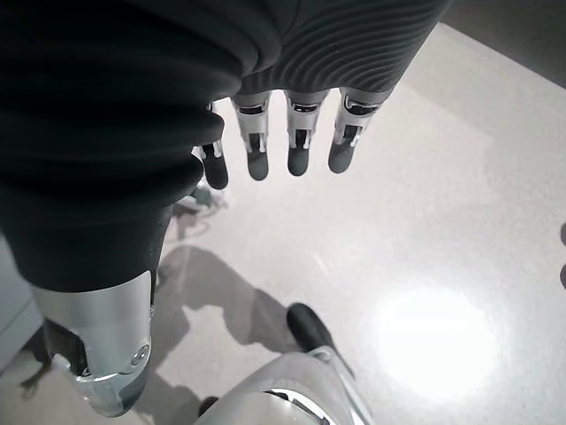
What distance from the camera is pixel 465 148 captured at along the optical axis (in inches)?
25.83

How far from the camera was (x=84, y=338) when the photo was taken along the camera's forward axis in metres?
0.063

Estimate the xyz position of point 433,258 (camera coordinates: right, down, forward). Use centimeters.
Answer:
(35.1, 10.0, 61.9)

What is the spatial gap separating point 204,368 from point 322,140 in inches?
25.32

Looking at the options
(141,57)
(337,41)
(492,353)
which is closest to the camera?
(141,57)

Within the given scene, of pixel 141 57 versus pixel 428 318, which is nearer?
pixel 141 57

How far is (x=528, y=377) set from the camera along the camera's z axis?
1.774 ft

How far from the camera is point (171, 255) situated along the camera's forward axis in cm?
72.1

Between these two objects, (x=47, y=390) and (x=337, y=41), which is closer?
(x=337, y=41)

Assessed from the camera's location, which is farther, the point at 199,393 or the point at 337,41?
the point at 199,393

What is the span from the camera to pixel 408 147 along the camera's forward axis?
2.232ft

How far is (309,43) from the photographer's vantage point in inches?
2.72

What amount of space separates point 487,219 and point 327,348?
1.514 feet

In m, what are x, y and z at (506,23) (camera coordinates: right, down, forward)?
(0.597, -0.501, 0.704)

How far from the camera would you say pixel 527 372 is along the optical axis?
54.3 cm

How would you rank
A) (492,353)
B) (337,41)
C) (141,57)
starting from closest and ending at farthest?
(141,57) < (337,41) < (492,353)

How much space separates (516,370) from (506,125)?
54.5 centimetres

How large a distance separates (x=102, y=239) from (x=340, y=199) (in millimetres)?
659

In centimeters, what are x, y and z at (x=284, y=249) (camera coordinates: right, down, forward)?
(1.3, 8.9, 68.1)

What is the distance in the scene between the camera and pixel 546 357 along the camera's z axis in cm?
54.3

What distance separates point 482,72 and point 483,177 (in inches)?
11.13

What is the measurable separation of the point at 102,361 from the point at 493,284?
0.736 meters

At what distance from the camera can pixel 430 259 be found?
0.619 metres
